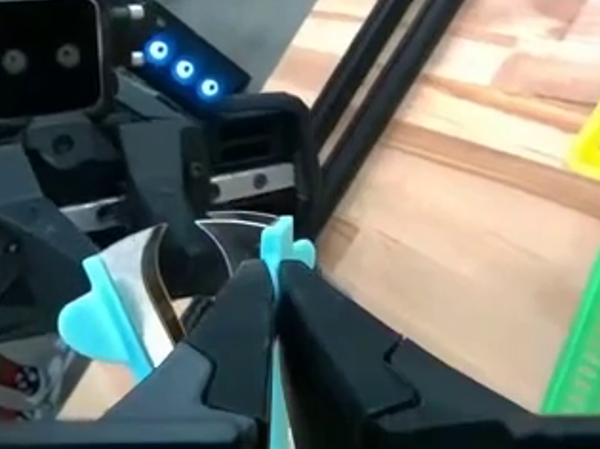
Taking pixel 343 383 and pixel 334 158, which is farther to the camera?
pixel 334 158

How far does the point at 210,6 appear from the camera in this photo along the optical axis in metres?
2.820

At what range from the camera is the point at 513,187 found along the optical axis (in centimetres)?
42.8

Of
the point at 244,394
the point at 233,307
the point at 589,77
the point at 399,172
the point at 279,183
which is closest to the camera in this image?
the point at 244,394

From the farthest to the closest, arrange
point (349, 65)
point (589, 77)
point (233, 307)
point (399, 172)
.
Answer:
1. point (349, 65)
2. point (399, 172)
3. point (589, 77)
4. point (233, 307)

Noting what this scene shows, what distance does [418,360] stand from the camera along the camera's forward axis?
0.236 ft

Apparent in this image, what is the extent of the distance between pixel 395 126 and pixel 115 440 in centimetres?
50.0

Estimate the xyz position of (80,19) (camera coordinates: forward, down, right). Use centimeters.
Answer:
(19.7, -6.8, -7.3)

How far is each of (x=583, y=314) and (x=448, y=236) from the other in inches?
5.58

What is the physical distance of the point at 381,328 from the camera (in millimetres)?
80

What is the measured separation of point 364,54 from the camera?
55.3 centimetres

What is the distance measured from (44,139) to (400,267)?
30.9 cm

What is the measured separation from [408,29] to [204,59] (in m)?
1.692

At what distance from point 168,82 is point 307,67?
1493mm

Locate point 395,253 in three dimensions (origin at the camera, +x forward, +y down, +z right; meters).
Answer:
(0.466, 0.021, 0.068)

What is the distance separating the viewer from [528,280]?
39.6cm

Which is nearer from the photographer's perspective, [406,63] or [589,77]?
[589,77]

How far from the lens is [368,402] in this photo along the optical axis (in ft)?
0.208

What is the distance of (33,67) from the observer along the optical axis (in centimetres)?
19.6

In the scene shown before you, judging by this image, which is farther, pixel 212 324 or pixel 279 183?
pixel 279 183

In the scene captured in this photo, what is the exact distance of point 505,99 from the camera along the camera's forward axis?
46.0cm

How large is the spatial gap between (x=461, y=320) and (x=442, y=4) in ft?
0.873

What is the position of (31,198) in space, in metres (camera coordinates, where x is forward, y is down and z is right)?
(0.164, -0.007, -0.074)
